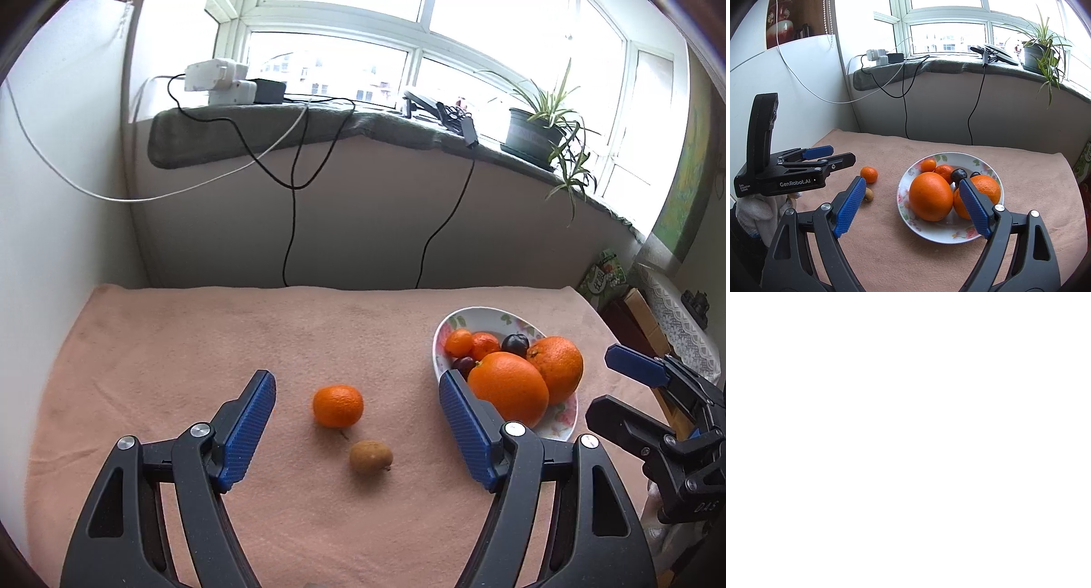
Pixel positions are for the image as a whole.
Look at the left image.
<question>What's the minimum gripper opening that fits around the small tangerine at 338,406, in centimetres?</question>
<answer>3.8 cm</answer>
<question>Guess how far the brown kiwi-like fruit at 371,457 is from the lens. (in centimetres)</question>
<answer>16.5 cm</answer>
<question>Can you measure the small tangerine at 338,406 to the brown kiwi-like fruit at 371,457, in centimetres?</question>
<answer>4.3 cm</answer>
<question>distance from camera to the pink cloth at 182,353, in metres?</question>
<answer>0.217 m</answer>
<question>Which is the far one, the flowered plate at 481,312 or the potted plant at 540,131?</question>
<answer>The potted plant</answer>
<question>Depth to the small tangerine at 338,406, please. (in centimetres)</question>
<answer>18.4 cm</answer>
